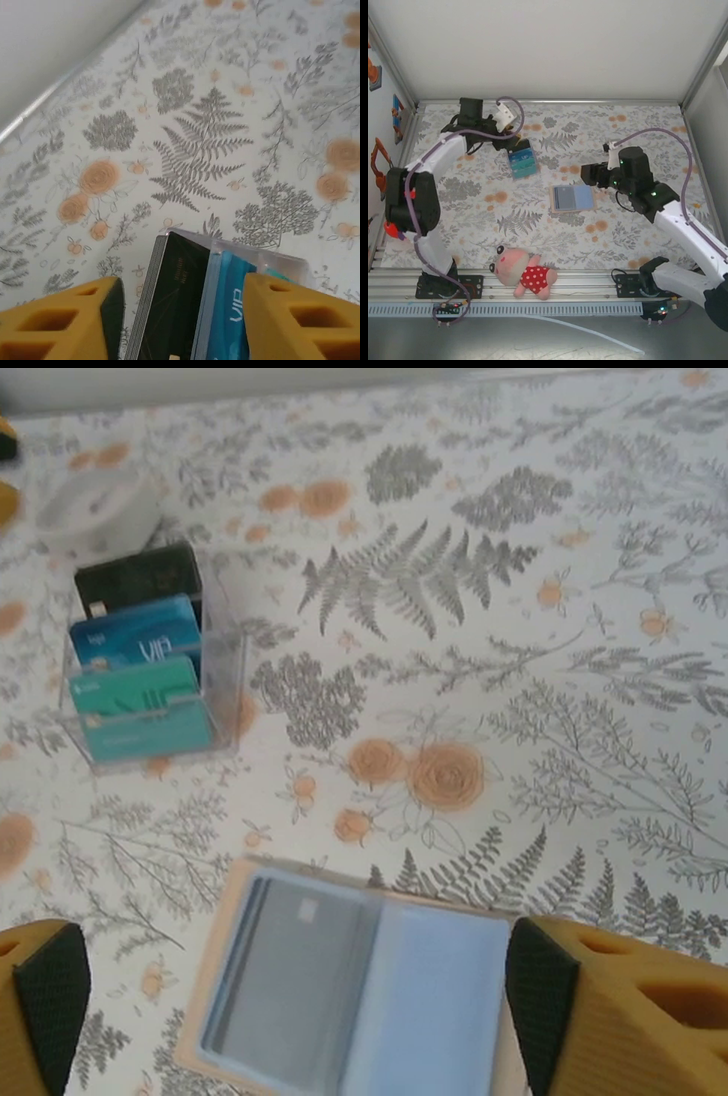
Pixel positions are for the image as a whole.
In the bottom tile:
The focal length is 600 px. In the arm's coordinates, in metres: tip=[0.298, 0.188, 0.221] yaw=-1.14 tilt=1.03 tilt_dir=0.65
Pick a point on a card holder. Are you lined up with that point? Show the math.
Card holder: pixel (445, 1012)
Where the gripper would land if it went straight down: (454, 1033)
Offset right in the image ≈ -0.003 m
Offset up in the image ≈ 0.008 m
Image right, in the arm's axes = (cos(yaw), sin(yaw)) = (cos(-1.14), sin(-1.14)) = (0.418, -0.909)
Image up, in the arm's axes = (-sin(yaw), cos(yaw)) = (0.909, 0.418)
Move = offset right · image right + offset up · image up = -0.003 · (0.418, -0.909) + 0.008 · (0.909, 0.418) = (0.006, 0.006) m
Target = tip + move = (0.298, 0.188) + (0.006, 0.006) = (0.304, 0.194) m
Distance to move = √(0.006² + 0.006²) = 0.008 m
Lined up (within 0.02 m)? 0.008 < 0.02, so yes
